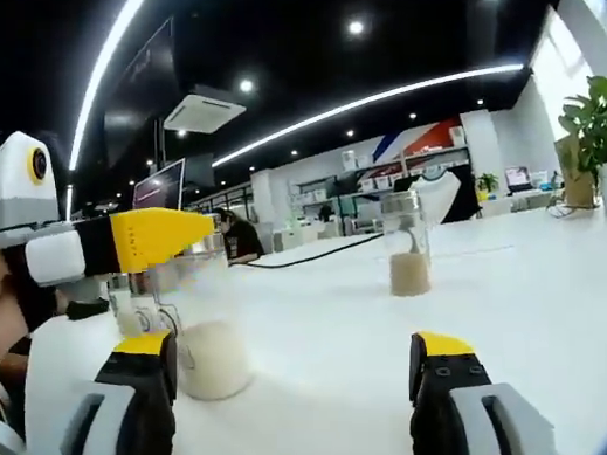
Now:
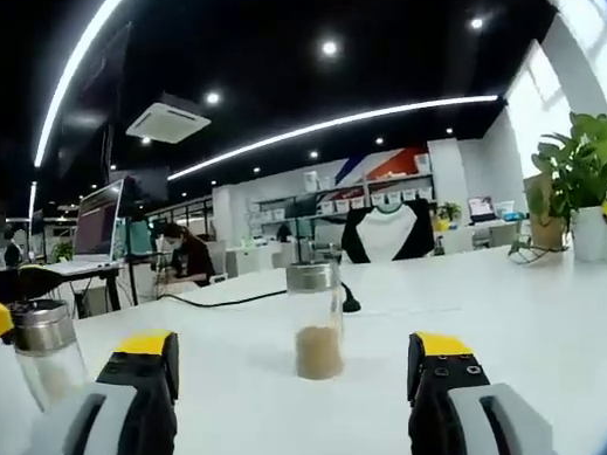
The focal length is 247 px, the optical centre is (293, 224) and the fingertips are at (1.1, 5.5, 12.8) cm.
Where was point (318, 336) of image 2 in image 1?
[410, 259]
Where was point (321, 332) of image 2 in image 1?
[412, 257]
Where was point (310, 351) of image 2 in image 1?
[404, 271]
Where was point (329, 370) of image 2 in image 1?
[421, 287]
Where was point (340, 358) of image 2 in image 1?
[428, 281]
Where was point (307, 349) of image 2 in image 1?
[401, 270]
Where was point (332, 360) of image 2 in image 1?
[423, 280]
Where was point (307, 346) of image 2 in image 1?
[401, 268]
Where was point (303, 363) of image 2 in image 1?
[398, 282]
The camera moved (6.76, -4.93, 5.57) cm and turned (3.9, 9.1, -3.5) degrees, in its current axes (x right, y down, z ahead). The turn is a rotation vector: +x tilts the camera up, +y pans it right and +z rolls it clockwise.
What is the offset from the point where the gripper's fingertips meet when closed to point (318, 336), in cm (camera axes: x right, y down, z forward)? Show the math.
Same point in image 1: (410, 259)
Lens distortion: too large to triangulate
Depth by eye ≈ 22.4 cm
Right of the camera ≈ 2.5 cm
Down from the camera ≈ 11.0 cm
From the fingertips = (right, down, depth) − fingertips = (2.5, 11.0, 22.4) − (1.1, 5.5, 12.8) = (1.4, 5.5, 9.6) cm
Between the fingers? no
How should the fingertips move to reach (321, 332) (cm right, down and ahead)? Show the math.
Same point in image 1: (412, 257)
Lens distortion: too large to triangulate
Depth by eye ≈ 22.4 cm
Right of the camera ≈ 2.7 cm
Down from the camera ≈ 10.6 cm
From the fingertips = (right, down, depth) − fingertips = (2.7, 10.6, 22.4) − (1.1, 5.5, 12.8) = (1.6, 5.1, 9.6) cm
Between the fingers? no
